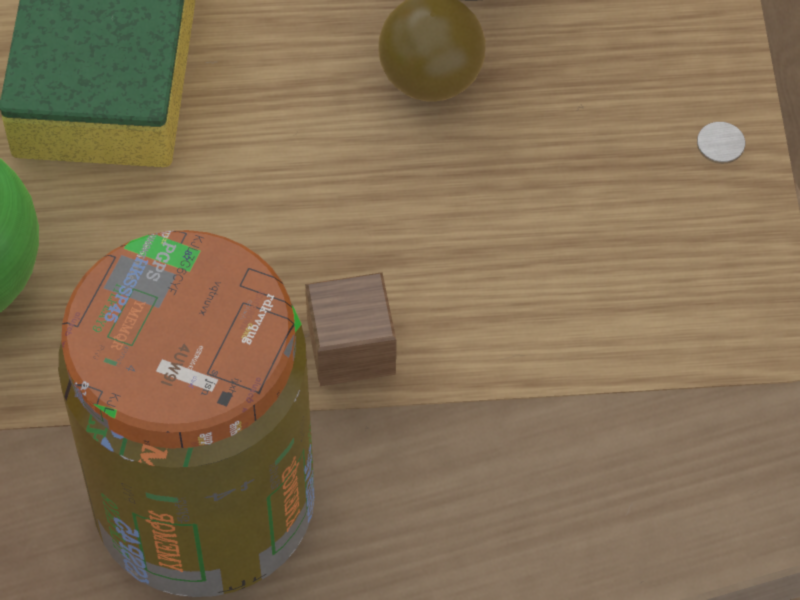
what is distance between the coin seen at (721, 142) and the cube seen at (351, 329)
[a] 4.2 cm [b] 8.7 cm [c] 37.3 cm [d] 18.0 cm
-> [d] 18.0 cm
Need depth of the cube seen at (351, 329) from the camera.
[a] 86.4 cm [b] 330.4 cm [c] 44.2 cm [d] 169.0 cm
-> [a] 86.4 cm
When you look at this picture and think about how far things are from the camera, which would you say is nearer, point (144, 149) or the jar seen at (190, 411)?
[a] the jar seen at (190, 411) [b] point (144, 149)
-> [a] the jar seen at (190, 411)
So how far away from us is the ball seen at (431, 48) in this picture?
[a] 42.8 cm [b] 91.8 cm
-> [b] 91.8 cm
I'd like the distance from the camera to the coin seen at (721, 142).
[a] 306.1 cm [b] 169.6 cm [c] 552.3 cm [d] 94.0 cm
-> [d] 94.0 cm
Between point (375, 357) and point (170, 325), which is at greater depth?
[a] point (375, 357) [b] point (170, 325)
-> [a] point (375, 357)
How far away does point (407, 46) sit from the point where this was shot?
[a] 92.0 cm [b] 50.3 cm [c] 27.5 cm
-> [a] 92.0 cm
